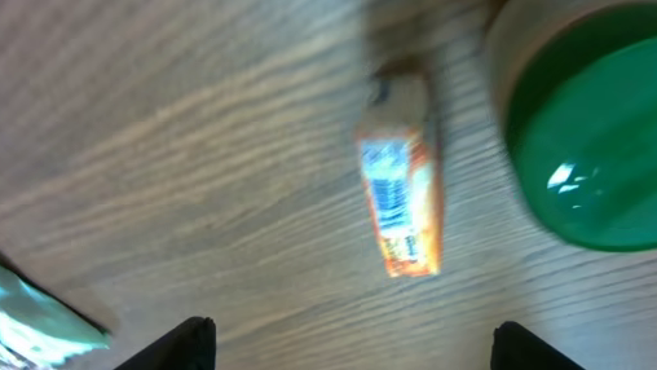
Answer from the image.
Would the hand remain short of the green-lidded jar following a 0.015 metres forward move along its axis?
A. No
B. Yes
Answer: B. Yes
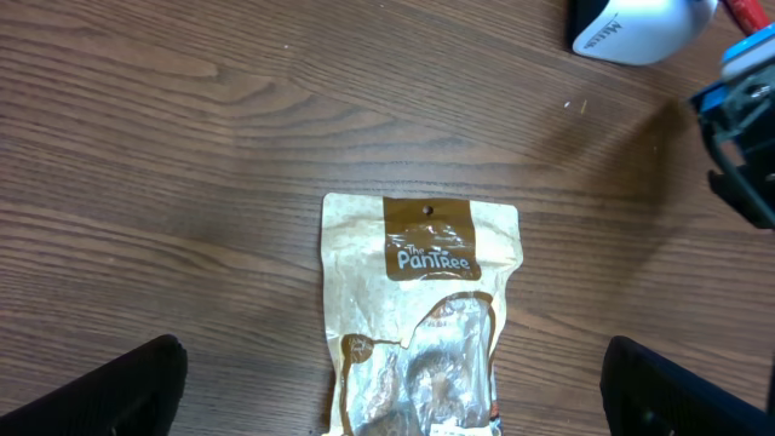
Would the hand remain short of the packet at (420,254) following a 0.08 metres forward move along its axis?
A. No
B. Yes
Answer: B. Yes
